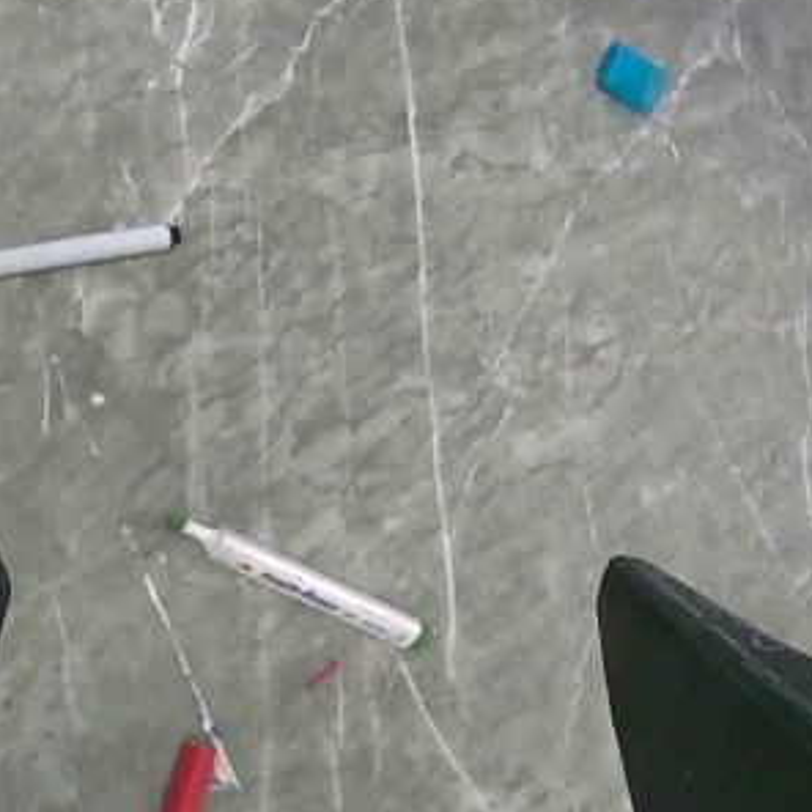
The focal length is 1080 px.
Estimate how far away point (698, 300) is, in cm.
53.0
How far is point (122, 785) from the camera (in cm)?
36.2
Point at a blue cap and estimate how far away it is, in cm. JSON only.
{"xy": [629, 78], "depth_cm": 52.5}
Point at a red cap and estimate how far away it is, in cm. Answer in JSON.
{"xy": [190, 777], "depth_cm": 36.3}
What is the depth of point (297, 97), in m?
0.449
